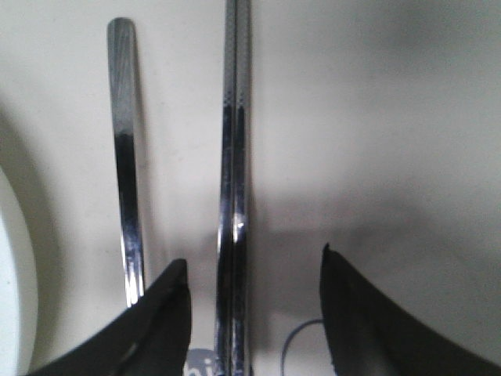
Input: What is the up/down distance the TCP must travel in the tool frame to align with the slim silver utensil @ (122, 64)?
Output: Up: 6.1 cm
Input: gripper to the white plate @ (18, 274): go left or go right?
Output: Left
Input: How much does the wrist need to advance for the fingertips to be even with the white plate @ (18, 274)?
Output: 1.1 cm
